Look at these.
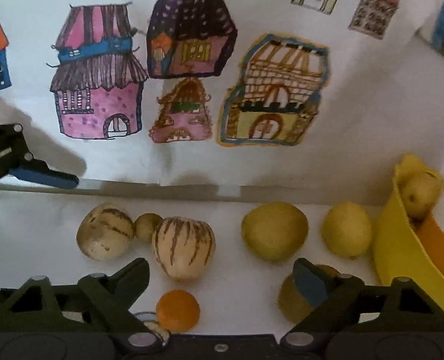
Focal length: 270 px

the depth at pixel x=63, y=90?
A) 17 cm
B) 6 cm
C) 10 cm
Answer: A
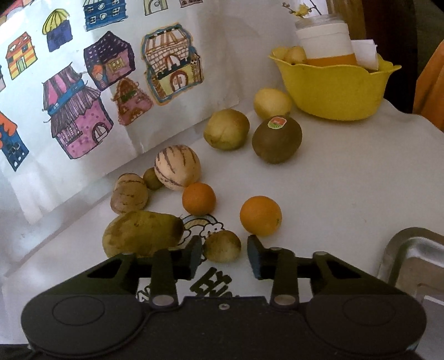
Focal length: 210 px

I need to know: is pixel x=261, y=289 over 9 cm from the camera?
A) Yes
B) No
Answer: A
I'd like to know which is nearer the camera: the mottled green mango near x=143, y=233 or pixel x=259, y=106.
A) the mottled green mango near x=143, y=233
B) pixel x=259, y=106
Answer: A
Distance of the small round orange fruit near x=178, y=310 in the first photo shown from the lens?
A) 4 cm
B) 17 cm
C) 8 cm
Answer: B
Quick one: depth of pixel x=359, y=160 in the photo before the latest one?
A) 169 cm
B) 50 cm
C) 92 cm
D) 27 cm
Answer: D
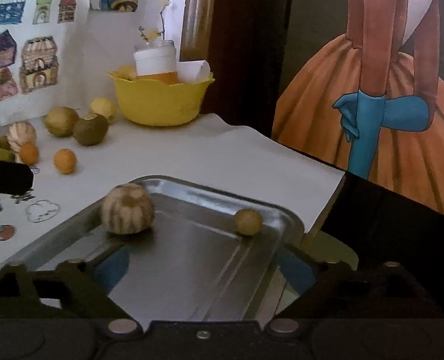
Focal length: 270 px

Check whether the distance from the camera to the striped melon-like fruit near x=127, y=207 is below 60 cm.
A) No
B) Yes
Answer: B
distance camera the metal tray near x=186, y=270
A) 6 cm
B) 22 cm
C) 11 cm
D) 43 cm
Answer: B
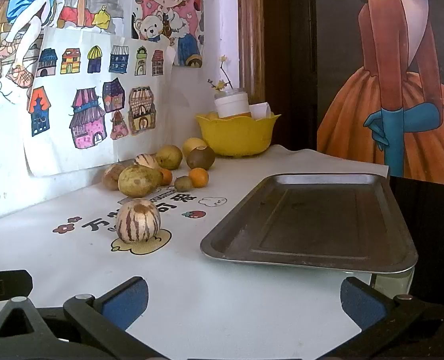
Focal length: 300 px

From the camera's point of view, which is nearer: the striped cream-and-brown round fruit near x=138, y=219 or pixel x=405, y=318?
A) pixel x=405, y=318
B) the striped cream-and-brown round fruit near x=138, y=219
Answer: A
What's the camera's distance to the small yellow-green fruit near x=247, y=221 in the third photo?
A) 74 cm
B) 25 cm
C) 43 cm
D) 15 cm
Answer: B
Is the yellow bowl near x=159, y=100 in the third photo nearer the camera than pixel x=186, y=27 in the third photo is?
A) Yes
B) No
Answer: A
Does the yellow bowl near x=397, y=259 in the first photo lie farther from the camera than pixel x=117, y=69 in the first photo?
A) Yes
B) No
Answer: A
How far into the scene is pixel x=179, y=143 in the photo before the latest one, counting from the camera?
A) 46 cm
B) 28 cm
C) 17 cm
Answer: A
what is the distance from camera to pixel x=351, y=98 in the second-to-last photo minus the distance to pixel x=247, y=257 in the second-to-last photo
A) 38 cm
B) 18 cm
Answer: A
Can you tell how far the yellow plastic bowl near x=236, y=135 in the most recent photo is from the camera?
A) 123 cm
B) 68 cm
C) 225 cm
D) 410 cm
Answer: B
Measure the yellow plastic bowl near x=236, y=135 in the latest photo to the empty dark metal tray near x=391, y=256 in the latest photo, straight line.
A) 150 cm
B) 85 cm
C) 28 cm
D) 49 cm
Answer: D
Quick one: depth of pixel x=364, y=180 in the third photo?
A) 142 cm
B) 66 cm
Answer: B
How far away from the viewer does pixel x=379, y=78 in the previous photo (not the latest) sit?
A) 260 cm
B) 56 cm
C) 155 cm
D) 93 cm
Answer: B
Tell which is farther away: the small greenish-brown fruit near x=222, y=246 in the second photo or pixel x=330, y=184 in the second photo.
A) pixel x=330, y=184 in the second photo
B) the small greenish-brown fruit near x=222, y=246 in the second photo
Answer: A
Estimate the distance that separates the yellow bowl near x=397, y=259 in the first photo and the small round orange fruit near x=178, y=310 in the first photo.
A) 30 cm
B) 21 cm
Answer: B
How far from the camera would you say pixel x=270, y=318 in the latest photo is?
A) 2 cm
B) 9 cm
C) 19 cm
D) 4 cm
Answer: C
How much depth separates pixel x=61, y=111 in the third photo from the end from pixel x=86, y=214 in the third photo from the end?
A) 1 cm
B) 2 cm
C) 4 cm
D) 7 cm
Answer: D
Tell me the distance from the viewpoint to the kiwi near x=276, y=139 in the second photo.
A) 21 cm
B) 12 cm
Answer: A
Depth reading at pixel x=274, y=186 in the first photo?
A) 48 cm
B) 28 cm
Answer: B
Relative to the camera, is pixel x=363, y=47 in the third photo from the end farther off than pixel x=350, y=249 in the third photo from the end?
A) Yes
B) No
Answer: A
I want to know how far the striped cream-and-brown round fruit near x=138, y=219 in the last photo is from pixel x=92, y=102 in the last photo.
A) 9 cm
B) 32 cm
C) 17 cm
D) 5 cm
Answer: B
